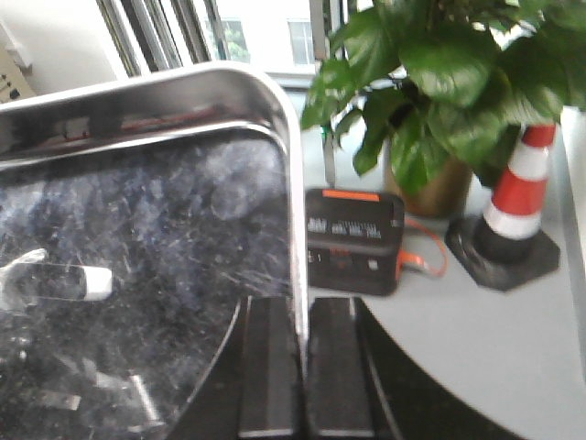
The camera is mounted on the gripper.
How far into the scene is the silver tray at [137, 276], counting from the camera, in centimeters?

21.4

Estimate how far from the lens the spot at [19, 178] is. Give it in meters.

0.228

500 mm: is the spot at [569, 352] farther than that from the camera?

Yes.

